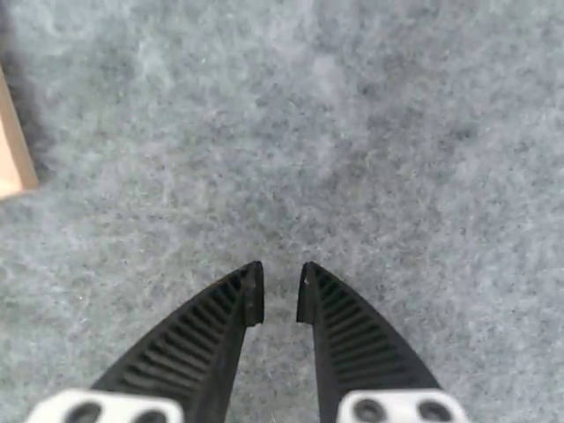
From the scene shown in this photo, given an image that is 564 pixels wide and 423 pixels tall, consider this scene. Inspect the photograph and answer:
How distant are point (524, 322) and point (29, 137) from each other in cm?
18.0

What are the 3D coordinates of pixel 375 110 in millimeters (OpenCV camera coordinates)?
(29, -34, 133)

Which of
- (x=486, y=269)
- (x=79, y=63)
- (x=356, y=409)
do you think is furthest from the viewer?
(x=486, y=269)

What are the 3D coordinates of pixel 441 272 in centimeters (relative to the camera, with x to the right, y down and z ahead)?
(5.4, 2.2, 14.1)

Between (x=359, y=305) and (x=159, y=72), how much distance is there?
93mm

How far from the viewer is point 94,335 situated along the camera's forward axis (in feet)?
0.428

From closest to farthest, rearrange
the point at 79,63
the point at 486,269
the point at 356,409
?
1. the point at 356,409
2. the point at 79,63
3. the point at 486,269

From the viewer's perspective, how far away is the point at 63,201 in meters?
0.126

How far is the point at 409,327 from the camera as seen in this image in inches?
5.59

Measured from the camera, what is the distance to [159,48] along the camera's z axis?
124 mm

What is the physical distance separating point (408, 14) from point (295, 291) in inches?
3.91

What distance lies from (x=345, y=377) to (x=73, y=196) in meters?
0.099

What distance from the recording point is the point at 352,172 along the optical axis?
13.4 centimetres

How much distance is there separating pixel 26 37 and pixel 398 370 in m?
0.139

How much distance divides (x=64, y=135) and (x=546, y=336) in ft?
0.595

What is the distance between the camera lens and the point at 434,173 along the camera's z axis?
137mm

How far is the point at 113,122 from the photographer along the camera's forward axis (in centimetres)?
12.5

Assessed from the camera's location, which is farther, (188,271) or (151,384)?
(188,271)

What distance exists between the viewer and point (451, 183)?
0.138m

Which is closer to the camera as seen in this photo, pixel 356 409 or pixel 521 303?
pixel 356 409

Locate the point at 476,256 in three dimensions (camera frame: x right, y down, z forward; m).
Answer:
(0.066, 0.016, 0.142)

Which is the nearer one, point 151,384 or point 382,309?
point 151,384

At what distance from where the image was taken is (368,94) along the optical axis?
0.132m
